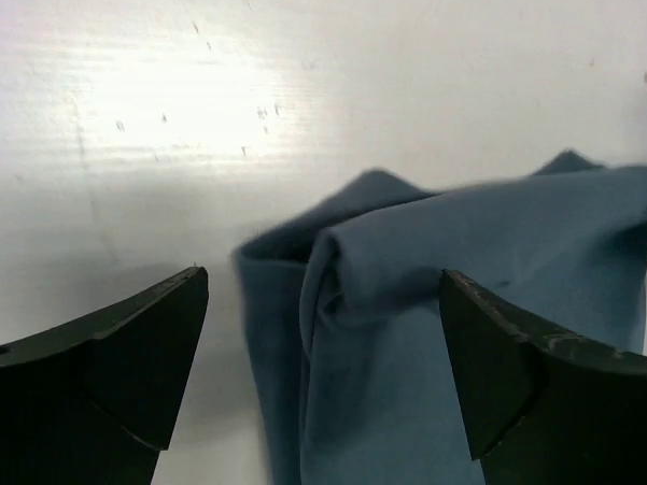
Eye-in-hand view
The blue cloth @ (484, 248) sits 8.3 cm from the gripper's fingertips.
